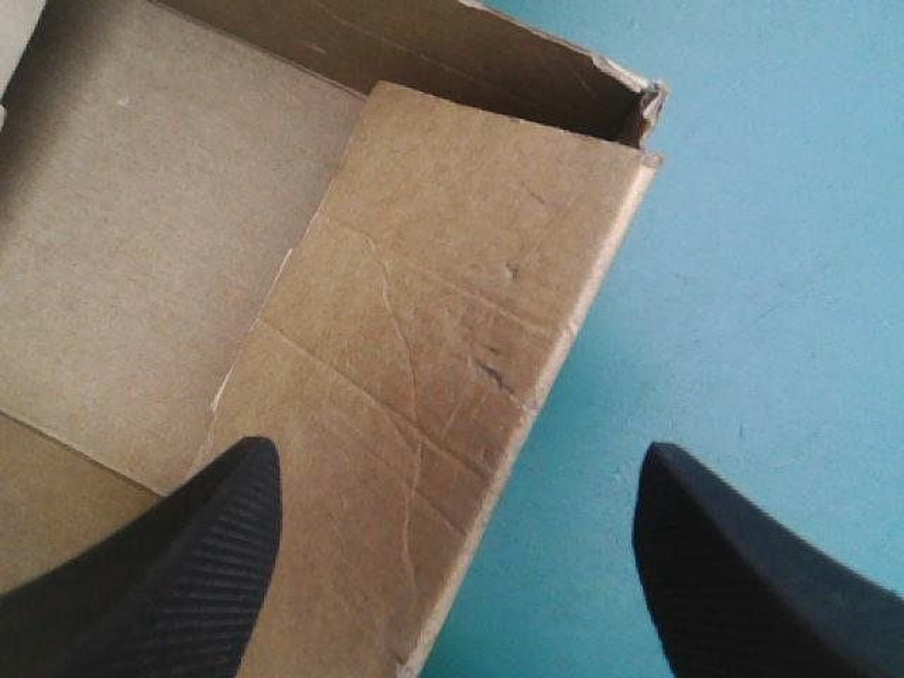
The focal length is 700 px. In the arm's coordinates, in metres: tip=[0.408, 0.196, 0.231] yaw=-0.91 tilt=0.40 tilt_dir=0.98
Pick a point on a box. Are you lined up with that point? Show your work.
Box: at (456, 151)
Going straight down, the gripper lands at: (478, 447)
Error right in the image ≈ -0.010 m
Error up in the image ≈ 0.077 m
Image right, in the arm's axes = (cos(yaw), sin(yaw)) = (cos(-0.91), sin(-0.91)) = (0.614, -0.790)
Image up, in the arm's axes = (-sin(yaw), cos(yaw)) = (0.790, 0.614)
Move = error right × image right + error up × image up = -0.010 × (0.614, -0.790) + 0.077 × (0.790, 0.614) = (0.055, 0.055) m
Goal = tip + move = (0.408, 0.196) + (0.055, 0.055) = (0.463, 0.251) m
Length of the move = √(0.055² + 0.055²) = 0.078 m
Lined up (within 0.02 m)? 0.078 ≥ 0.02, so no
